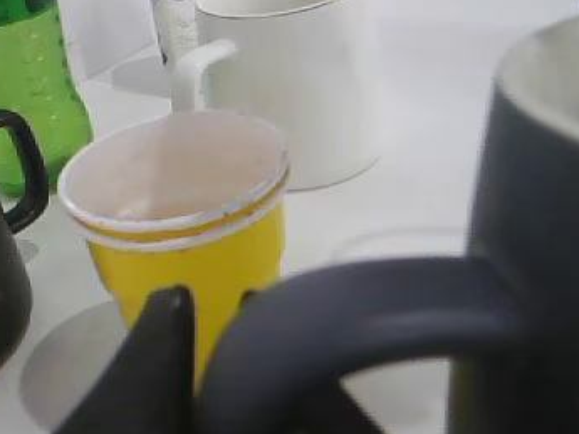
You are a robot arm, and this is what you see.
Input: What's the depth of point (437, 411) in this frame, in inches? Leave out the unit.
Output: 10.8
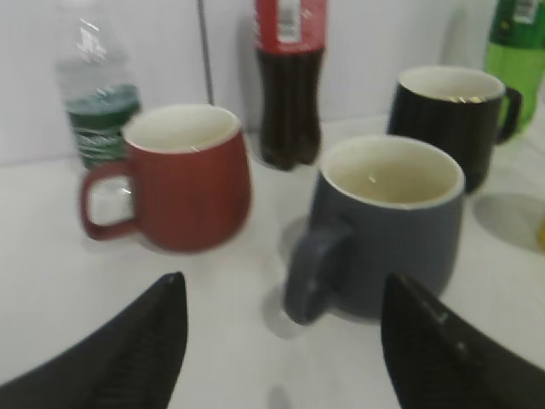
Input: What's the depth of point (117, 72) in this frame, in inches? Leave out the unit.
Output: 13.4
